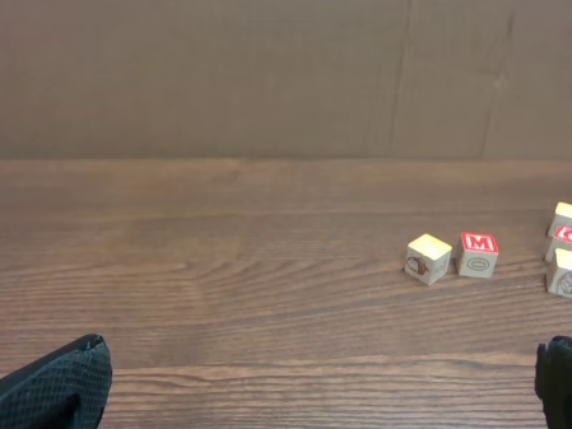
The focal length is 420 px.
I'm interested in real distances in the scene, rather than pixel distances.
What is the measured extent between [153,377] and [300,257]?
17.2 centimetres

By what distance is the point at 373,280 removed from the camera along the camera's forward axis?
37.6 centimetres

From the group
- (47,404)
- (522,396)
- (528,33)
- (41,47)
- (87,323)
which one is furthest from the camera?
(41,47)

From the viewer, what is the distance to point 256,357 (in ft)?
1.002

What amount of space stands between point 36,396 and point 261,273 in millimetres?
317

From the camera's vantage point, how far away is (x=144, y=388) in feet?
0.937

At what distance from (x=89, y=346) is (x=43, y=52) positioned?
609 millimetres

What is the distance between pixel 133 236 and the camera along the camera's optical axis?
44.7cm

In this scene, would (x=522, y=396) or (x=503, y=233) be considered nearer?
(x=522, y=396)

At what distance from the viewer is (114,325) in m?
0.338

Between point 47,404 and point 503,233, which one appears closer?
point 47,404

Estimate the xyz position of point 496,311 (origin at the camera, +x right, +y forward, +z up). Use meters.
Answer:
(0.179, 0.337, -0.082)

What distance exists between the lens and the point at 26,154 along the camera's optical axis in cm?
64.6

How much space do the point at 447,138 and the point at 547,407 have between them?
579 millimetres

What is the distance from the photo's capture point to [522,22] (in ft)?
1.736

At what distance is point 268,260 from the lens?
0.407 metres

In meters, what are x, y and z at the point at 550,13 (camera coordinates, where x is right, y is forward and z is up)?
(0.356, 0.522, 0.271)
